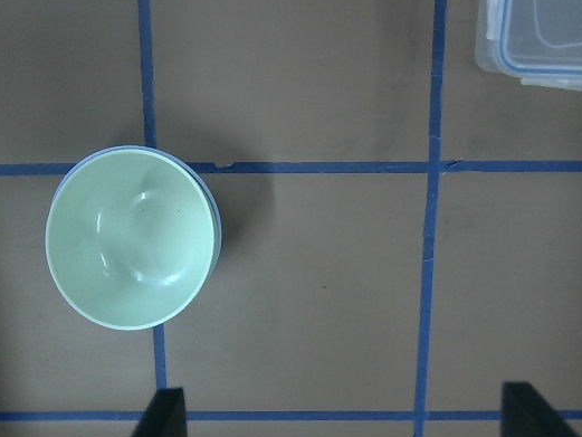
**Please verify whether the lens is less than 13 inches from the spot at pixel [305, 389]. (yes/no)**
No.

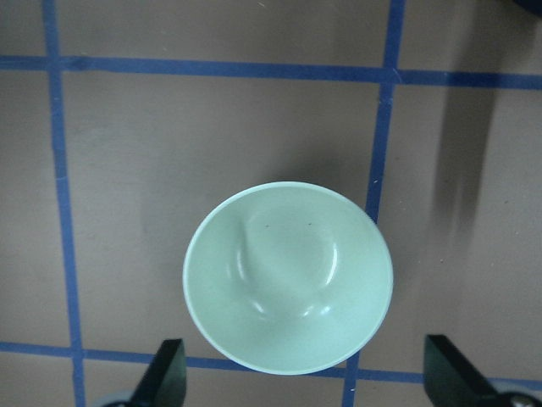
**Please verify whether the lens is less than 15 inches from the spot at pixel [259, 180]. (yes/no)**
Yes.

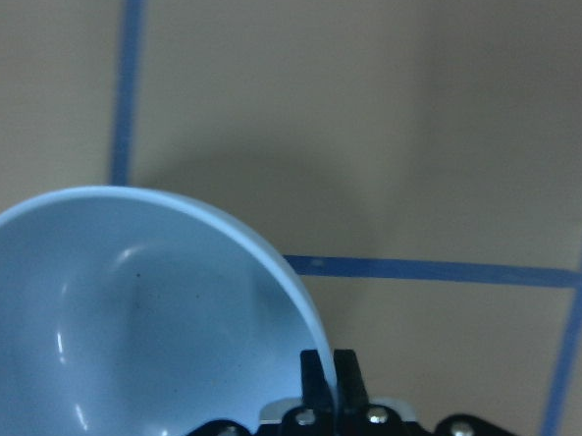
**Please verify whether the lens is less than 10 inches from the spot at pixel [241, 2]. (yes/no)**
Yes.

